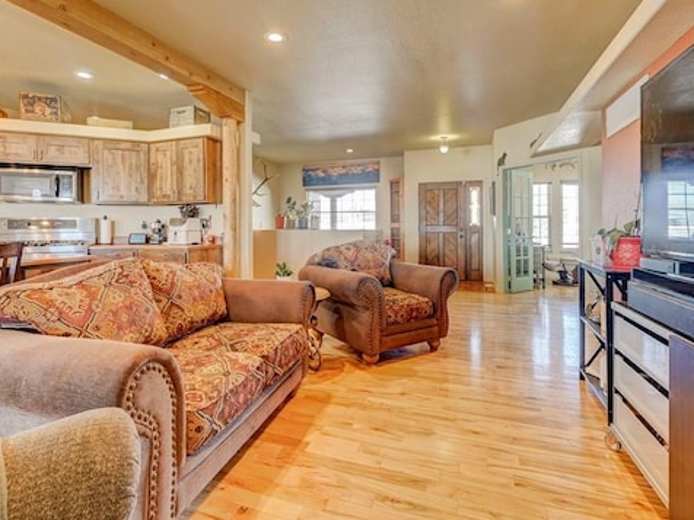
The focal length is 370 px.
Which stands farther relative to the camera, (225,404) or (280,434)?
(280,434)

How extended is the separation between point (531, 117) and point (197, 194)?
14.1 feet

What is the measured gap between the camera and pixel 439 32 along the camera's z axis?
2643mm

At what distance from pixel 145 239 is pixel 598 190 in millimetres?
6243

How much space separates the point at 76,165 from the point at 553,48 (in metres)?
4.80

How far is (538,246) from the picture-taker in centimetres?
668

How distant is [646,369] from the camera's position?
1546 millimetres

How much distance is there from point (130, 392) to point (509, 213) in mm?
5775

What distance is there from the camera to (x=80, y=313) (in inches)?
54.3

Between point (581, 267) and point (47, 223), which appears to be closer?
point (581, 267)

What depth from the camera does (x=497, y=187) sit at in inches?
234

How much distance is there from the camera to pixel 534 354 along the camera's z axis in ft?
10.5

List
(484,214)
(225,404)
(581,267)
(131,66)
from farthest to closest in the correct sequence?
(484,214), (131,66), (581,267), (225,404)

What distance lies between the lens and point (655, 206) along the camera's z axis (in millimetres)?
1706

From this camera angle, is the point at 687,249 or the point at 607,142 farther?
the point at 607,142

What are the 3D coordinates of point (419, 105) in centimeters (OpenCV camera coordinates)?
(83, -182, 429)

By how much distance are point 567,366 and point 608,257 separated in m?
1.10

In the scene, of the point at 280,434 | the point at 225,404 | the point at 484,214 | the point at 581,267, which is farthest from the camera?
the point at 484,214

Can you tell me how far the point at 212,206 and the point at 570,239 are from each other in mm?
6396

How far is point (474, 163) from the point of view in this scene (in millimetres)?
6511

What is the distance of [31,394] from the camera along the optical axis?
41.6 inches

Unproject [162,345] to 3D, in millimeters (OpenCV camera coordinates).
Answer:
(-884, 406, 1761)

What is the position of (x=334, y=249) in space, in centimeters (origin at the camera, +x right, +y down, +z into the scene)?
(-12, -10, 344)
